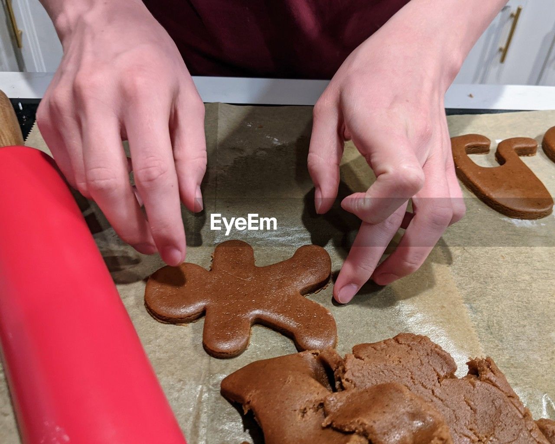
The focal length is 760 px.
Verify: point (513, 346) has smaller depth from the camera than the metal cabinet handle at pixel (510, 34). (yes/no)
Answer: Yes.
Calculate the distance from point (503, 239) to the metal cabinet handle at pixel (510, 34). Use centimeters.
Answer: The distance is about 66.3 centimeters.
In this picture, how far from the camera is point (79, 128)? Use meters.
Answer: Roughly 0.688 meters from the viewpoint.
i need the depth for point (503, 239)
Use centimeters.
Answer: Roughly 82.8 centimeters from the viewpoint.
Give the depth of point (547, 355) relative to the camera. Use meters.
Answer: That's 0.732 meters.
